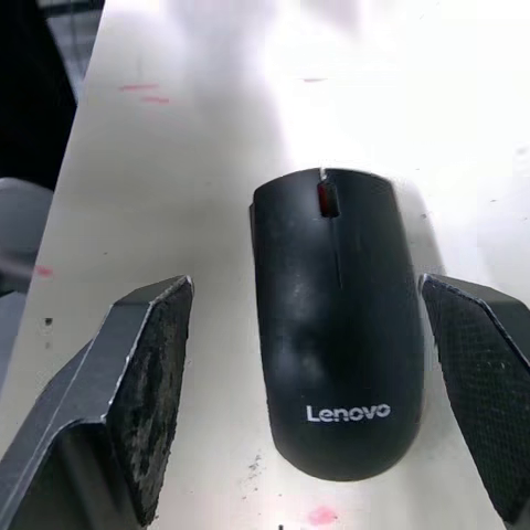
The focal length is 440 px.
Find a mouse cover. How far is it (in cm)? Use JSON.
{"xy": [337, 331], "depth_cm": 14.2}
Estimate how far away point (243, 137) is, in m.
0.222
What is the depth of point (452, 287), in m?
0.086
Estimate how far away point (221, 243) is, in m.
0.195
